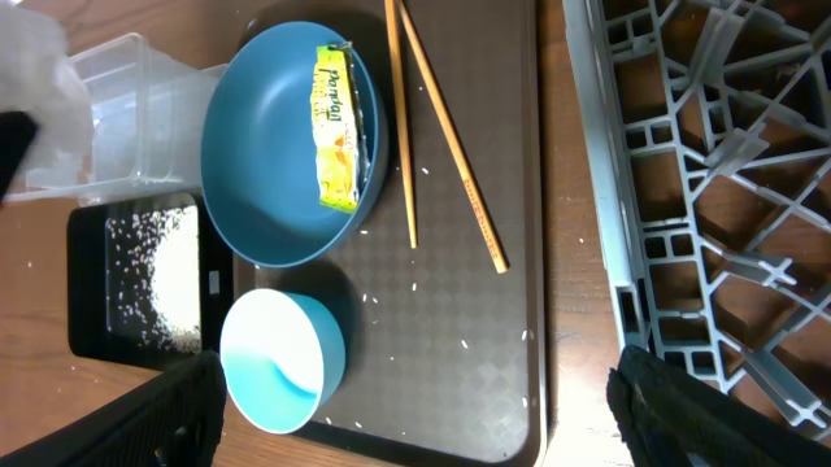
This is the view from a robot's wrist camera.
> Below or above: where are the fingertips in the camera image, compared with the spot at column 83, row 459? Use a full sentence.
The fingertips appear above the spot at column 83, row 459 in the camera image.
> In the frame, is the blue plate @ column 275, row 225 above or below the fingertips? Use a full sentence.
In the frame, the blue plate @ column 275, row 225 is above the fingertips.
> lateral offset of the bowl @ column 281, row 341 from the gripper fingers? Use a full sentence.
Compared with the fingertips, the bowl @ column 281, row 341 sits off to the side by 0.126 m to the left.
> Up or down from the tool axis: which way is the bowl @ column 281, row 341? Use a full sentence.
To aim directly at the bowl @ column 281, row 341, the end effector must shift, in its own frame, down.
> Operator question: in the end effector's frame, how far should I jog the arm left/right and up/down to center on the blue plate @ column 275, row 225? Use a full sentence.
To center the blue plate @ column 275, row 225 on the tool axis, the gripper moves 0.128 m to the left and 0.086 m down.
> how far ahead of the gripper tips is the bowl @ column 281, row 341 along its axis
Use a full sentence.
The approach-axis offset between the TCP and the bowl @ column 281, row 341 is 0.247 m.
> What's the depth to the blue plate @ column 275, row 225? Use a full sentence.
The blue plate @ column 275, row 225 has a depth from the camera of 0.391 m.
